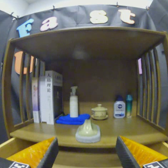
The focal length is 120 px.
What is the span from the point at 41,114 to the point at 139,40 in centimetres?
53.6

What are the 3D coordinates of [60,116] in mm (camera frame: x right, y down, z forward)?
(-122, 189, 560)

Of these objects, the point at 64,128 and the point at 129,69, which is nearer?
the point at 64,128

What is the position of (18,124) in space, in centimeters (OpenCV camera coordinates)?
(-26.2, 17.5, 37.8)

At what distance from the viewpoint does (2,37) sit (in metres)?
0.996

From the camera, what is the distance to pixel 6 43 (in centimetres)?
109.1

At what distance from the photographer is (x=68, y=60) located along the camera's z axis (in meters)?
0.633

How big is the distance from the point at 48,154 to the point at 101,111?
457 mm

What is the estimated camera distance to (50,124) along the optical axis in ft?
1.513

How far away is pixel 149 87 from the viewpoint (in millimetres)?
431

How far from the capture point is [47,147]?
105 mm

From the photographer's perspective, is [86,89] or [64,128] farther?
[86,89]

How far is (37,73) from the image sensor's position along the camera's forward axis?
1.786 feet

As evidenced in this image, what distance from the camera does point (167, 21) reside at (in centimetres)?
67.7

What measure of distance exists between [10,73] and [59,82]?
277 millimetres

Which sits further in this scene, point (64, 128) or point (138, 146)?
point (64, 128)

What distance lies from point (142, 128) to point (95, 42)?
0.411 meters

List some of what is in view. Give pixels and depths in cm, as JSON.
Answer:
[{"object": "blue cloth", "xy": [72, 119], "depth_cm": 48.6}, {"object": "desk", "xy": [135, 131], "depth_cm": 34.0}, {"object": "pulled-out drawer", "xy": [86, 167], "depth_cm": 27.3}, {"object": "small lidded cup", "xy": [99, 112], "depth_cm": 52.6}, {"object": "white pump bottle", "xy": [73, 101], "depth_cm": 58.3}]
